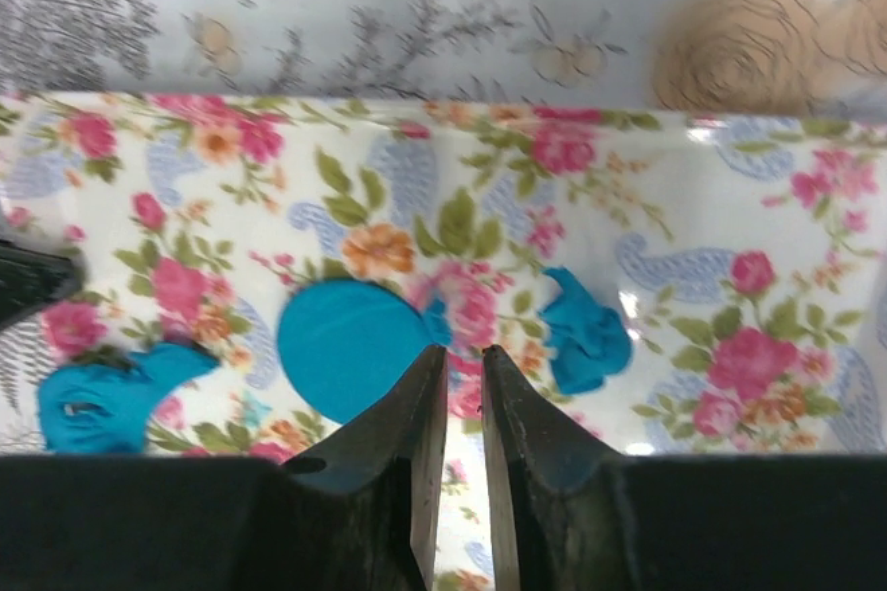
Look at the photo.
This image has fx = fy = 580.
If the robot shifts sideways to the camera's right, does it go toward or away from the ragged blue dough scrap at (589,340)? Toward.
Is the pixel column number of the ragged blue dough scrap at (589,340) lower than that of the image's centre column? No.
